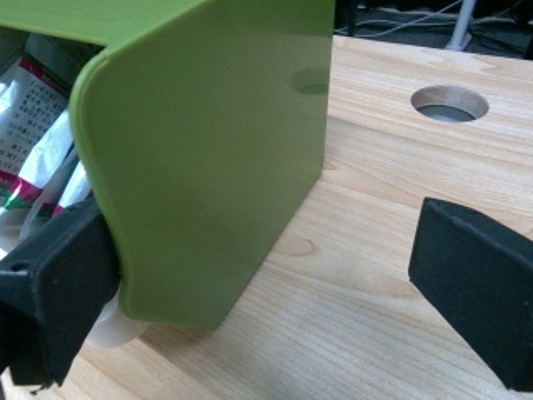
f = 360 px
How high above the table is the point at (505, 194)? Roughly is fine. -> Its height is 0 millimetres.
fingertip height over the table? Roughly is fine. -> The drop is 68 millimetres.
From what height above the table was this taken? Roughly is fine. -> The camera is at 154 millimetres.
